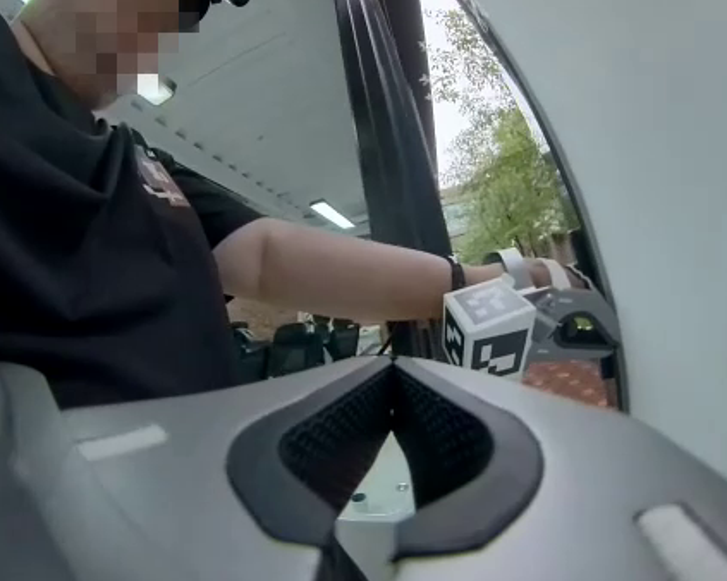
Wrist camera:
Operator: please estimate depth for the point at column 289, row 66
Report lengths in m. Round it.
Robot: 1.39
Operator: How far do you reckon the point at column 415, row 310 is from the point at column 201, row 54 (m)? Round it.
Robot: 2.06
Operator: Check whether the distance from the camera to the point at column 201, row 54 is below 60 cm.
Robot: nope
